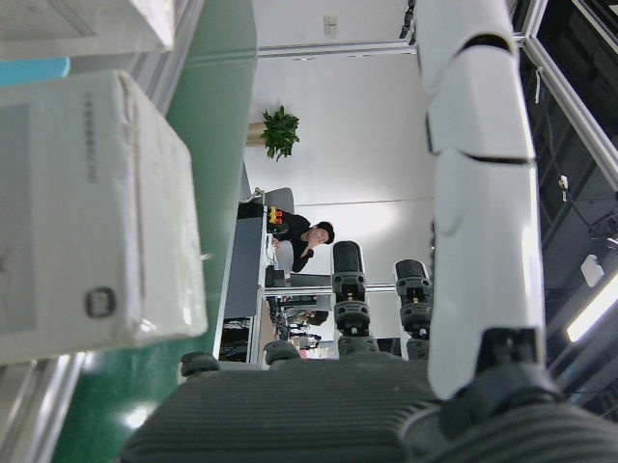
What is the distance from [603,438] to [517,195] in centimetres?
5.3

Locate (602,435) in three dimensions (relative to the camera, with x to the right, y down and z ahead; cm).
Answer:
(5.3, 3.7, 8.1)

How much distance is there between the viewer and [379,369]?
4.85 inches

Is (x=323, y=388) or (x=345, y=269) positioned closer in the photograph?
(x=323, y=388)

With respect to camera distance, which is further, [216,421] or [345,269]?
[345,269]

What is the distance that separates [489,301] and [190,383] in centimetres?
8.0

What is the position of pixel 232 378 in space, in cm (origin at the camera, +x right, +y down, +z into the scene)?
(-2.1, 3.9, 12.2)

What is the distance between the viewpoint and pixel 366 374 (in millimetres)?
120

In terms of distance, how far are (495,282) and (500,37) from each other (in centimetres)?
10.0

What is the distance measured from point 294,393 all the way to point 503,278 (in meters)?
0.058

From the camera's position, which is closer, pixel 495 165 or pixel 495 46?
pixel 495 165

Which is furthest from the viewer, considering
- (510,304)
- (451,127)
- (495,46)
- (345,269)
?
(345,269)

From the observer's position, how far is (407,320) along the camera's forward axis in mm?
216

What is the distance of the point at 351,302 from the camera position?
0.750 feet

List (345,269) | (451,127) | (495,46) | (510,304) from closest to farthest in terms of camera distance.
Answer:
(510,304) < (451,127) < (495,46) < (345,269)

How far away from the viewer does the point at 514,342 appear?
0.097 metres

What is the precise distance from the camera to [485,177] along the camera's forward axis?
107 millimetres

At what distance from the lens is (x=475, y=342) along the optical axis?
0.334 ft

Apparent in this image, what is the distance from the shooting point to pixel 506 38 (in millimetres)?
156

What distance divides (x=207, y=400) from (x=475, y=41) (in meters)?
0.145

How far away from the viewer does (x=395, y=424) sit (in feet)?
0.330

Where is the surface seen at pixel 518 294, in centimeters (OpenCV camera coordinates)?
(4.7, 1.3, 10.0)

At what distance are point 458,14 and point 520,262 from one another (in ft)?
0.325
